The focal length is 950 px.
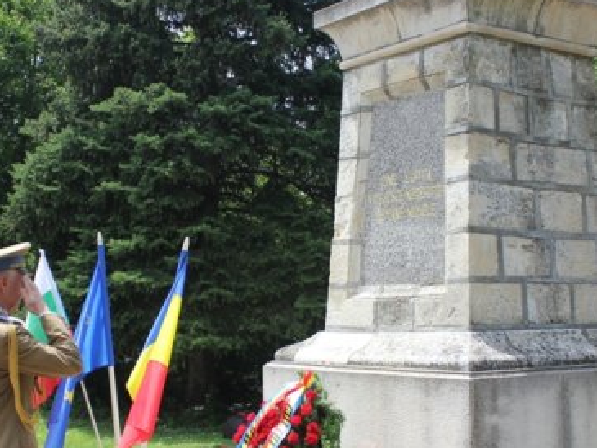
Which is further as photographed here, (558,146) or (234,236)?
(234,236)

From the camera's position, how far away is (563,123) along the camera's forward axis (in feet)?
18.9

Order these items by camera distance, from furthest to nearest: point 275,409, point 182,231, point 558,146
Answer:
point 182,231, point 558,146, point 275,409

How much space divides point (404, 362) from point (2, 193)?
16.9 meters

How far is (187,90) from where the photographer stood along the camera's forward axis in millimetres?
14394

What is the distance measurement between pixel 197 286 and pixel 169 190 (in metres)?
1.48

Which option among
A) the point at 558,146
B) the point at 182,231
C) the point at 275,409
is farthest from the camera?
the point at 182,231

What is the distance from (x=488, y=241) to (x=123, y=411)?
520 inches

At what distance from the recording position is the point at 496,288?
523 centimetres

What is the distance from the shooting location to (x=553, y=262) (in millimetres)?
5533

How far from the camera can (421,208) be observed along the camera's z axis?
5563mm

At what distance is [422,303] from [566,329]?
86 cm

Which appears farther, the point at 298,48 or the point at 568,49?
the point at 298,48

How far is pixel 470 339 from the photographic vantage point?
499 centimetres

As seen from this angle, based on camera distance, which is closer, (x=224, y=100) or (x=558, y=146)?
(x=558, y=146)

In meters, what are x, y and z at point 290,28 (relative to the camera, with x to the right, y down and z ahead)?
(-0.13, -2.88, 14.29)

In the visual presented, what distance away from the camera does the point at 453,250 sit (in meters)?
5.21

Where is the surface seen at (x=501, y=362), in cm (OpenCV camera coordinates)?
(104, 71, 489)

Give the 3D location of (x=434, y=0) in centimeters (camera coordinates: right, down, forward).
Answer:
(77, -126, 553)

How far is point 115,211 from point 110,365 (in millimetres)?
7232

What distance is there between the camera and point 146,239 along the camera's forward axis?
1385 cm

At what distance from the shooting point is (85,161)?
47.4ft

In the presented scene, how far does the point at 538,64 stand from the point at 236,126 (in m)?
8.62
